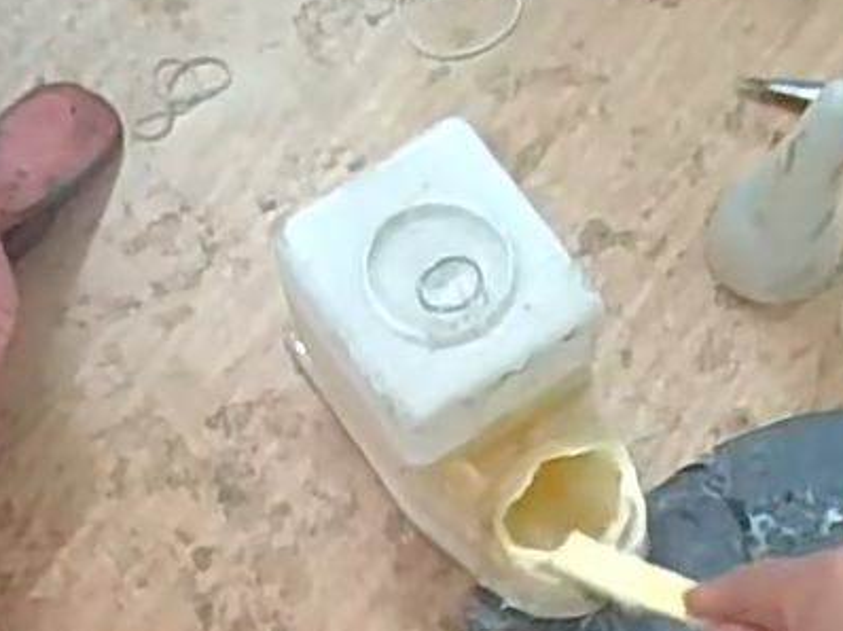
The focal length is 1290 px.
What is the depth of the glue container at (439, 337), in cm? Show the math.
Edge pixels: (304, 204), (596, 610)
Physical size ~ 22.5 cm
Size in the image = sqrt((596 - 304)**2 + (610 - 204)**2) = 500 px
Depth = focal length * physical size / size in the image = 1290 * 22.5 / 500 = 58.0 cm
